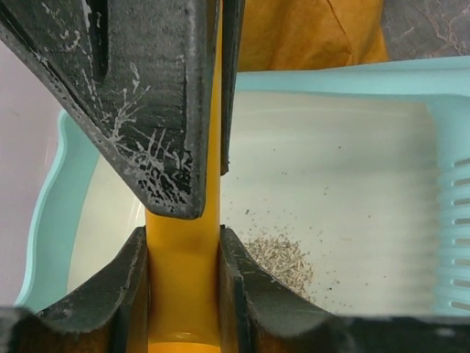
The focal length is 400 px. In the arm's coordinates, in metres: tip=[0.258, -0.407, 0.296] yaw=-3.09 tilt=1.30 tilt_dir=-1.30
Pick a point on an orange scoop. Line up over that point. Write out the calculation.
Orange scoop: pixel (184, 282)
Going straight down, the gripper lands at: (376, 287)
Error right in the image: about 0.015 m (as if seen from straight overhead; perspective puts the point's pixel left of the landing spot)
Error up in the image: about -0.019 m
Image right, in the arm's axes = (cos(yaw), sin(yaw)) = (cos(-3.09), sin(-3.09)) = (-0.999, -0.052)
Image up, in the arm's axes = (-sin(yaw), cos(yaw)) = (0.052, -0.999)
Move = error right * image right + error up * image up = 0.015 * (-0.999, -0.052) + (-0.019) * (0.052, -0.999) = (-0.016, 0.018) m
New position = tip + move = (0.258, -0.407) + (-0.016, 0.018) = (0.242, -0.389) m
Length of the move = sqrt((-0.016)^2 + 0.018^2) = 0.024 m
Lined up to begin with (within 0.02 m)? 0.024 >= 0.02, so no
